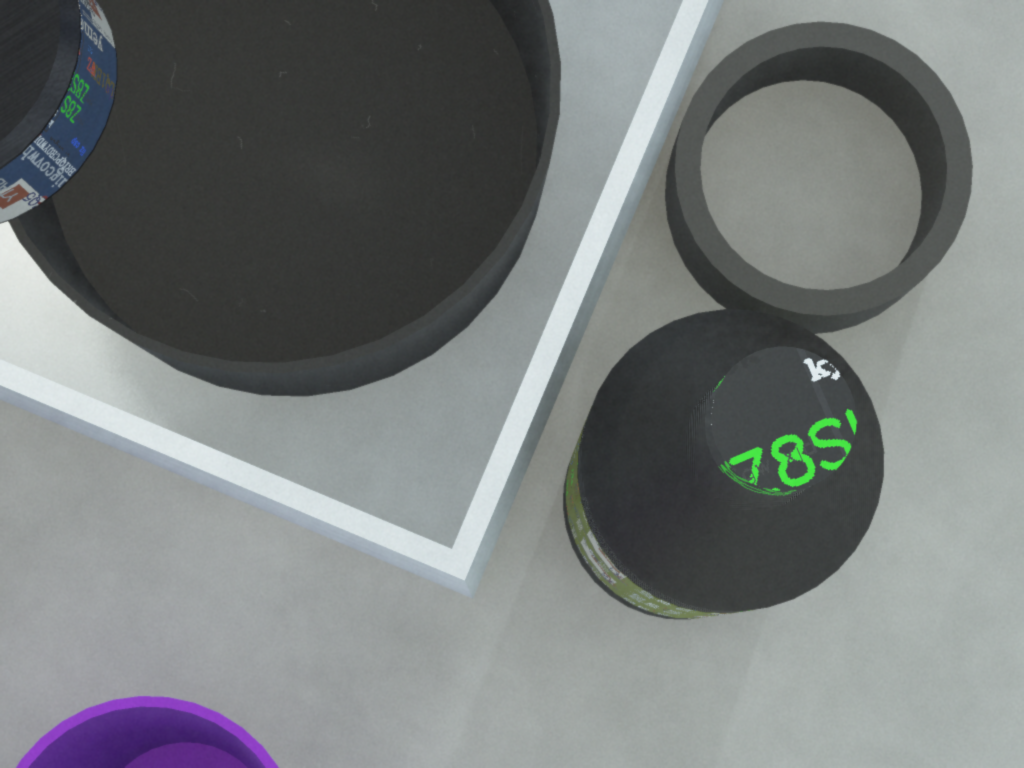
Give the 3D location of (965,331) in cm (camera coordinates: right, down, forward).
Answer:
(14.7, -1.7, 84.0)

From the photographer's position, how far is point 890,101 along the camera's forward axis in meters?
0.831

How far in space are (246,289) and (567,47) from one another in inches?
5.17

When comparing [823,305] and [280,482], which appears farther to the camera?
[823,305]

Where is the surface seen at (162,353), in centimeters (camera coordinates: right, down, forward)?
(-10.0, -0.9, 73.9)

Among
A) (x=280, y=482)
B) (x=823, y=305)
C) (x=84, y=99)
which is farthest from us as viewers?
(x=823, y=305)

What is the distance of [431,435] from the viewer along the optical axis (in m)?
0.832

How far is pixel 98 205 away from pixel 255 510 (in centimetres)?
11.1

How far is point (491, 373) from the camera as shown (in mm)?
834

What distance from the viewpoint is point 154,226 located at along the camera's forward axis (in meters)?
0.834

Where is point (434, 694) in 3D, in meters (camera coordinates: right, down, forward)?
(-0.025, 0.099, 0.827)

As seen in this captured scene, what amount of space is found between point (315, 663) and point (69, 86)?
22.1 cm

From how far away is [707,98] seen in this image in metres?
0.798

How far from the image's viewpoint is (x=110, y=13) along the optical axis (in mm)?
841

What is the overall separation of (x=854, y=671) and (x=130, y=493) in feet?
0.785

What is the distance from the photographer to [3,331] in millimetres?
835

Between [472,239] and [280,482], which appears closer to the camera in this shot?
[280,482]

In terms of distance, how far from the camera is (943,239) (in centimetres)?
79.4

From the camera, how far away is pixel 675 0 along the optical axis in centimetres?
84.7

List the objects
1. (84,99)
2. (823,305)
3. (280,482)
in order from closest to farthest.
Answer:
(280,482) → (84,99) → (823,305)

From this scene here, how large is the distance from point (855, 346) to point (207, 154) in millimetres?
219

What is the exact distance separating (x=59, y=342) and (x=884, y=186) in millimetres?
273
